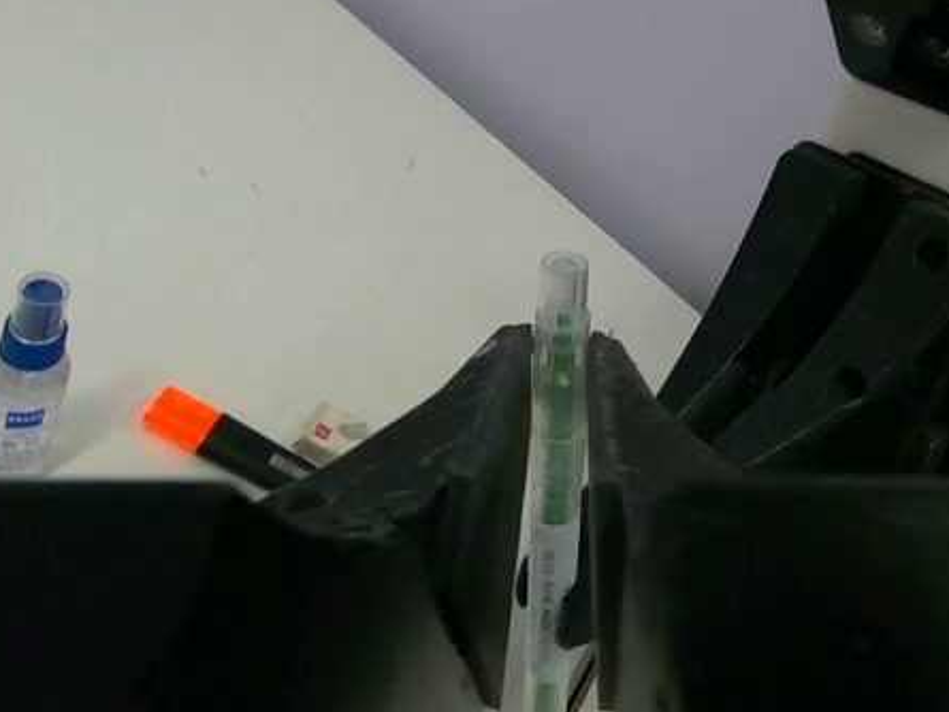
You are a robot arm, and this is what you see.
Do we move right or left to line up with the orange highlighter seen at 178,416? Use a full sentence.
Compared with the jaws, the orange highlighter seen at 178,416 is off to the left.
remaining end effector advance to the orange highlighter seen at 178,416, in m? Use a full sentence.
The along-axis distance from the fingertips to the orange highlighter seen at 178,416 works out to 0.130 metres.
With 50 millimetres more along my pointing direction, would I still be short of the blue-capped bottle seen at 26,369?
Yes.
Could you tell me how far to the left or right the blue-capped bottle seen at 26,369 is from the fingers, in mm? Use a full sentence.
The lateral move that lines the hand up with the blue-capped bottle seen at 26,369 is 221 millimetres left.
